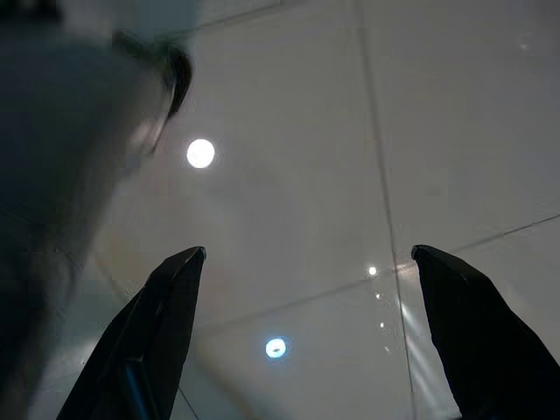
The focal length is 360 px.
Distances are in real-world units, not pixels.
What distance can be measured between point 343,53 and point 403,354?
2.126 feet

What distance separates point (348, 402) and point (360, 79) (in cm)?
70.7

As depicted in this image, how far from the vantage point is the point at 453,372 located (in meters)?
0.090

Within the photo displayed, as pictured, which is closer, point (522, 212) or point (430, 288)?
point (430, 288)

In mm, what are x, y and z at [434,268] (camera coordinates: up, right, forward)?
(-18, 45, 104)

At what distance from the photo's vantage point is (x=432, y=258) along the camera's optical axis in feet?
0.344

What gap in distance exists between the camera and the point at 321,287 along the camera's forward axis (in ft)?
2.385

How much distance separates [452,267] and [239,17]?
1.779ft

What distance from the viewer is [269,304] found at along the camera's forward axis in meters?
0.730

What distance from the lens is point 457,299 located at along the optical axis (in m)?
0.090

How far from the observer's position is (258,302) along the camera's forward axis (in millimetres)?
724

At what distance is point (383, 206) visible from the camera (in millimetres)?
673

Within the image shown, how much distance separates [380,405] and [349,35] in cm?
79.9

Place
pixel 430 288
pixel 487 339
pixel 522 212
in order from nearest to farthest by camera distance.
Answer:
pixel 487 339 → pixel 430 288 → pixel 522 212

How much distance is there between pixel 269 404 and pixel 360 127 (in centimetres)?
63.9

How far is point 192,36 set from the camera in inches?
20.70

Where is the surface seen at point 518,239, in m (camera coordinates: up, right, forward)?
(-0.071, 0.517, 0.770)

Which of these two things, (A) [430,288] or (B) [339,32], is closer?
(A) [430,288]

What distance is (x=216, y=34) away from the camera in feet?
1.749

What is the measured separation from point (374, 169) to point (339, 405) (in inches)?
22.11

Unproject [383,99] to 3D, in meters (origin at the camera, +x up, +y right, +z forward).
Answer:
(0.182, 0.177, 0.605)

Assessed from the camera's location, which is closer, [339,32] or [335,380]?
[339,32]

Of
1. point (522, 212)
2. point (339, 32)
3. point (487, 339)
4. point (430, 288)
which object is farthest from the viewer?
point (522, 212)
